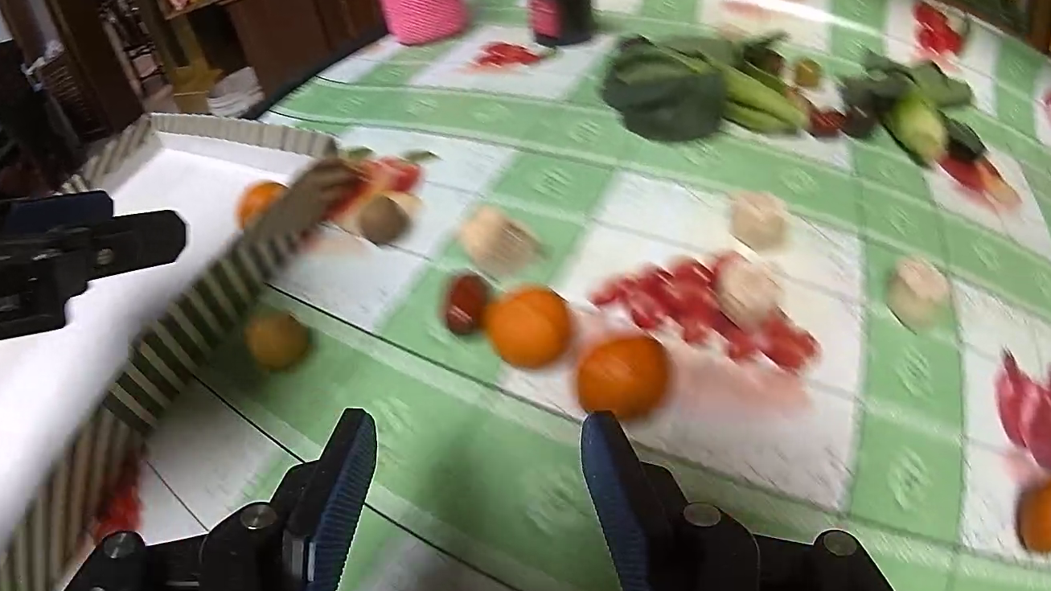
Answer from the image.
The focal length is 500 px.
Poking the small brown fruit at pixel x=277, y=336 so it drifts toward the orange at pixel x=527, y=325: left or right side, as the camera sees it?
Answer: left
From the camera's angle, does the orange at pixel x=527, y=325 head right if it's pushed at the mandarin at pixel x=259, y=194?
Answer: no
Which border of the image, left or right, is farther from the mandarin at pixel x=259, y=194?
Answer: right
